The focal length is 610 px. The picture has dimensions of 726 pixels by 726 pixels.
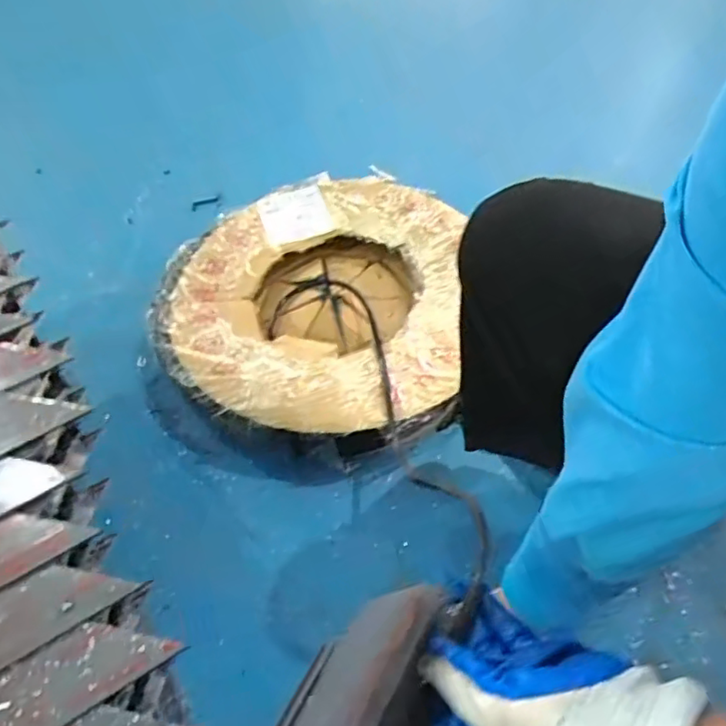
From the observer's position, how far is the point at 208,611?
0.678 metres

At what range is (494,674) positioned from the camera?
0.295 m

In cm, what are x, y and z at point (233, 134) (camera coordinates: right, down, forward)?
(-20.3, -35.7, 96.0)

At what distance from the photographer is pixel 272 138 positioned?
106.5cm

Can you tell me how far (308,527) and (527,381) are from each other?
316 mm

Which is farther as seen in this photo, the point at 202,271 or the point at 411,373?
the point at 202,271

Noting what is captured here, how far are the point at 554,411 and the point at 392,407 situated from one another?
0.625 ft

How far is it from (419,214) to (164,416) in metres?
0.481

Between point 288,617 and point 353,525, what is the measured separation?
12.5 cm

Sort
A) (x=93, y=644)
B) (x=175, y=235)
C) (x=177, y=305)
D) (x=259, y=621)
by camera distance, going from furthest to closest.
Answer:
(x=175, y=235) > (x=177, y=305) > (x=259, y=621) > (x=93, y=644)

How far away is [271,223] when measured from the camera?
3.163 ft

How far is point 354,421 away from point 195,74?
48.0 centimetres

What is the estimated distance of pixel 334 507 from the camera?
2.474 ft

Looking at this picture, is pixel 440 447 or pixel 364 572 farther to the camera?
pixel 440 447

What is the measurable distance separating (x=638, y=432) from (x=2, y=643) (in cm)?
44.2

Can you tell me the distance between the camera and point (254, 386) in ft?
2.512

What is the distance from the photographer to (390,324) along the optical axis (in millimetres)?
900

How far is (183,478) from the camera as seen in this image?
2.562 ft

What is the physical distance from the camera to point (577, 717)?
26.6 cm

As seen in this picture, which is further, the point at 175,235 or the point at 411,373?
the point at 175,235

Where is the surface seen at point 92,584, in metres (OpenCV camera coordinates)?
(-0.198, 0.162, 0.448)

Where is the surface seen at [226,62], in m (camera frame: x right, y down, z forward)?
(-0.171, -0.376, 0.767)

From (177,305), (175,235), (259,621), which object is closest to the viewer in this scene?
(259,621)
